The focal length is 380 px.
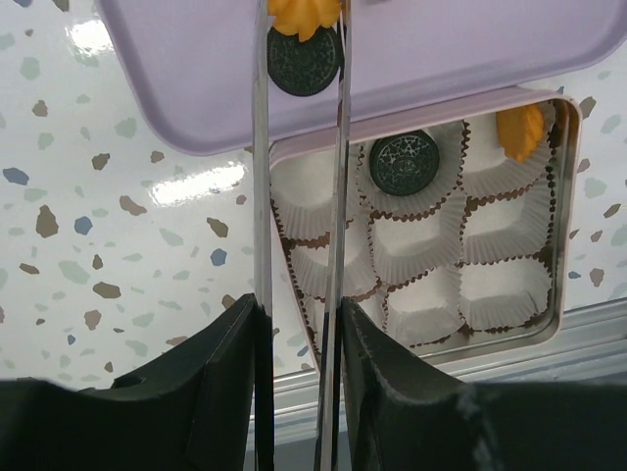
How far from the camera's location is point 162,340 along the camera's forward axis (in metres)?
0.331

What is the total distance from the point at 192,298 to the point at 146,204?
0.086 meters

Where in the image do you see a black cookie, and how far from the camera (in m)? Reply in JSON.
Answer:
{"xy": [403, 163], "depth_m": 0.250}

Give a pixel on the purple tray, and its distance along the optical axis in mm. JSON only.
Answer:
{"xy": [441, 49], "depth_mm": 236}

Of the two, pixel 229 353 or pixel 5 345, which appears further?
pixel 5 345

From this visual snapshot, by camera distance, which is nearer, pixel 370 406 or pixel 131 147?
pixel 370 406

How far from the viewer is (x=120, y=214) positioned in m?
0.276

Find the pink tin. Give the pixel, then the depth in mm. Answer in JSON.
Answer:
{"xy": [563, 196], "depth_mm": 238}

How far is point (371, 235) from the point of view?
10.11 inches

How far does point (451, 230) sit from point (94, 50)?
25.1 cm

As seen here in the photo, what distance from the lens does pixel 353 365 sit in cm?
9.8

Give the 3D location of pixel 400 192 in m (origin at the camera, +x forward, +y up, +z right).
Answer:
(0.260, 0.031, 0.055)

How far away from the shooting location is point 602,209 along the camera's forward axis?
0.974 feet

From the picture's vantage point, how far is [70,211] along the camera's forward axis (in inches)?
10.74

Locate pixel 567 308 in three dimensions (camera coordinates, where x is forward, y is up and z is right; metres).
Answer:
(0.341, -0.063, 0.223)

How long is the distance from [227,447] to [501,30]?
0.866 ft

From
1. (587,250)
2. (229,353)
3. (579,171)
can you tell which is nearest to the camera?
(229,353)

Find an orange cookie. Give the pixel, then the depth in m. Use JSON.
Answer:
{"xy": [304, 15], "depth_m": 0.195}

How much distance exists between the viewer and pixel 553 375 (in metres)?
0.373

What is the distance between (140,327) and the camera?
0.323 m

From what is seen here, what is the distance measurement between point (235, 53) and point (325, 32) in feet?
0.186
